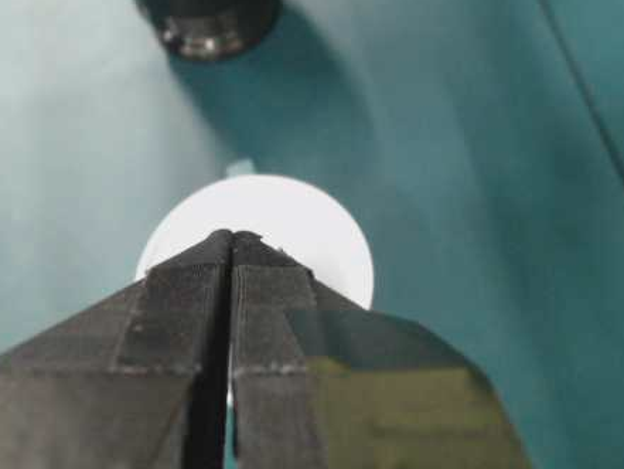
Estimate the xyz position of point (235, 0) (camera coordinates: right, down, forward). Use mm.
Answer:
(-33, -102, 389)

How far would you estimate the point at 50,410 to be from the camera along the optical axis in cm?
6.2

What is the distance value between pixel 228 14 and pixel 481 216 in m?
0.143

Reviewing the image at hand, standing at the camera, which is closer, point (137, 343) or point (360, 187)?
point (137, 343)

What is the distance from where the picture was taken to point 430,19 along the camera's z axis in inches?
16.72

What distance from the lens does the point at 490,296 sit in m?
0.350

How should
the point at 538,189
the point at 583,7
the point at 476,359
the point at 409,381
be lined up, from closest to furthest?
the point at 409,381
the point at 476,359
the point at 538,189
the point at 583,7

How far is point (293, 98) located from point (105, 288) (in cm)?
12.3

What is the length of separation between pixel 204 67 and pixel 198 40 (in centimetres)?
2.1

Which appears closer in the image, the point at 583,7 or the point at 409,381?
the point at 409,381

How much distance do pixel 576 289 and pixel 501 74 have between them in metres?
0.110

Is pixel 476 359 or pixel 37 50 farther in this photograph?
pixel 37 50

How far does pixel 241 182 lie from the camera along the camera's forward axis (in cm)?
37.2

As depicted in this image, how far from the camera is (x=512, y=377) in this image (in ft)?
1.091

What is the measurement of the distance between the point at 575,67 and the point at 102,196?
220 mm

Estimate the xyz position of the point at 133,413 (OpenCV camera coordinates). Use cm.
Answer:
(-1.3, 1.3, 6.3)

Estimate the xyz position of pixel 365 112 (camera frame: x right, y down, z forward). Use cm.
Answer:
(2.4, -5.5, 40.3)

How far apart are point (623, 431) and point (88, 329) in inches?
10.91

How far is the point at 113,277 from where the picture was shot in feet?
1.245

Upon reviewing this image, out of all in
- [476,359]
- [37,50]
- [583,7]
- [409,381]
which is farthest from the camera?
[37,50]

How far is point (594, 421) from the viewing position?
320 mm

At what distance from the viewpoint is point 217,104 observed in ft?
1.373

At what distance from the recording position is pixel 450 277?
0.356 metres
